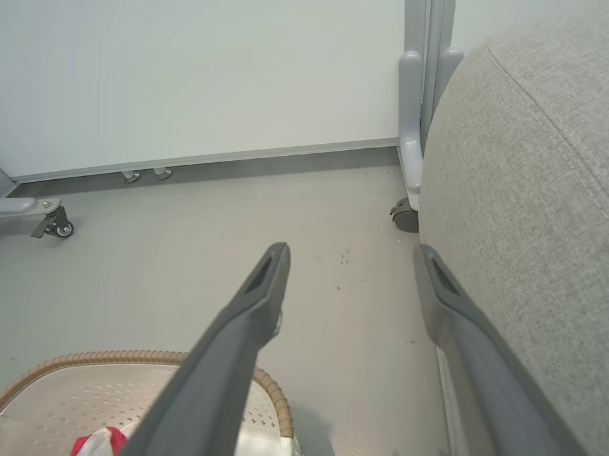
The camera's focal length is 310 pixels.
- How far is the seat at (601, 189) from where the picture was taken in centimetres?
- 11.8 cm or so.
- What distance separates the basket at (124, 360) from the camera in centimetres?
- Roughly 31.5 cm.
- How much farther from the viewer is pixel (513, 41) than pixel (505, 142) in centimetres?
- Pixel (513, 41) sits 5.5 cm further back.
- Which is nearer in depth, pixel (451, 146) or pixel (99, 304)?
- Pixel (451, 146) sits closer.
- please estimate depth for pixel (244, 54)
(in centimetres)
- Its depth is about 58.0 cm.
